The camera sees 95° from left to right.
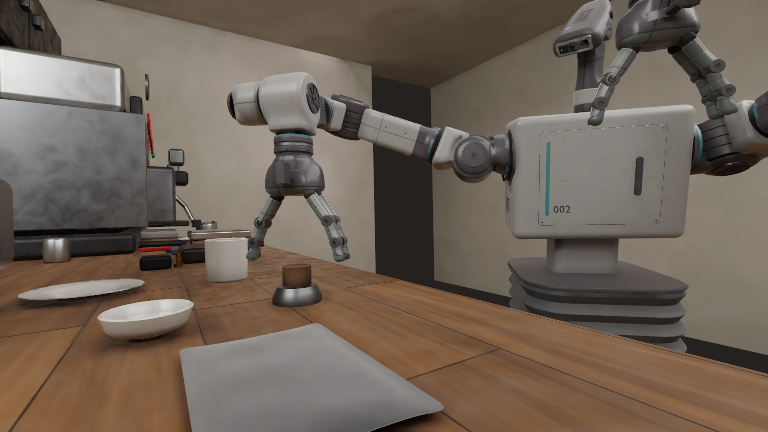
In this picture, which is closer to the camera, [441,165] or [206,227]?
[441,165]

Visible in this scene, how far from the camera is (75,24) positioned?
3.001m

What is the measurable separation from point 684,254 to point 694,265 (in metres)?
0.102

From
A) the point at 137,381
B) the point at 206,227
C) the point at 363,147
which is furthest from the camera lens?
the point at 363,147

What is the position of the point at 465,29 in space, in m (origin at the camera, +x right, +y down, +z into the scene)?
(0.855, -1.956, 3.696)

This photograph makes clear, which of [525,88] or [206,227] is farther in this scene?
[525,88]

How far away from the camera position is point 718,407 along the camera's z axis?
0.765 ft

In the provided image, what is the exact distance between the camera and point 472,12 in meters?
3.384

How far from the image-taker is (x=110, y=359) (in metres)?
0.334

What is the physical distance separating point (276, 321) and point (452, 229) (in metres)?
4.759

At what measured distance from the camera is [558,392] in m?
0.257

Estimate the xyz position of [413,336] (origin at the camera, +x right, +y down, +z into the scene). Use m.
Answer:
(0.032, 0.130, 0.380)

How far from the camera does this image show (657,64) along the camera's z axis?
2.949 metres

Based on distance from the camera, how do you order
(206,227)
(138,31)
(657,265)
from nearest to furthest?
(206,227), (657,265), (138,31)

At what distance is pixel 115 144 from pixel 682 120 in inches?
67.58

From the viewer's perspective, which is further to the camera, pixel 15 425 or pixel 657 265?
pixel 657 265

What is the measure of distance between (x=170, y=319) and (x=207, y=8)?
375.8cm

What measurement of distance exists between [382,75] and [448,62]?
925 millimetres

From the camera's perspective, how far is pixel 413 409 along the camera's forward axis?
223 mm

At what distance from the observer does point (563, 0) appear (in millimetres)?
3220

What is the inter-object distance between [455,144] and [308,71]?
375.4cm

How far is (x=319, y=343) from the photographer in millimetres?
331

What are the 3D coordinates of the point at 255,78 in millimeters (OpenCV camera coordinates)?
(-1381, -1478, 3787)
